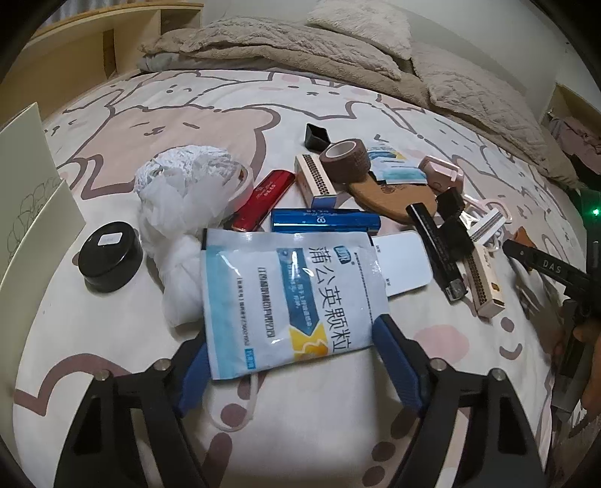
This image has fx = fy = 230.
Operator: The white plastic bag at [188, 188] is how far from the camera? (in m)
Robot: 0.114 metres.
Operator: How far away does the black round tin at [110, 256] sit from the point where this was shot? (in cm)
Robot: 10.9 centimetres.
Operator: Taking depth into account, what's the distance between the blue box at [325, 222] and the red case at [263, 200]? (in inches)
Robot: 1.9 inches.
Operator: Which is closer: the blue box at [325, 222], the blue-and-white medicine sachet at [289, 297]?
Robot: The blue-and-white medicine sachet.
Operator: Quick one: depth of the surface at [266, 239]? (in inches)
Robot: 4.7 inches.
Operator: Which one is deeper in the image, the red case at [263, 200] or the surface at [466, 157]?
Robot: The surface at [466, 157].
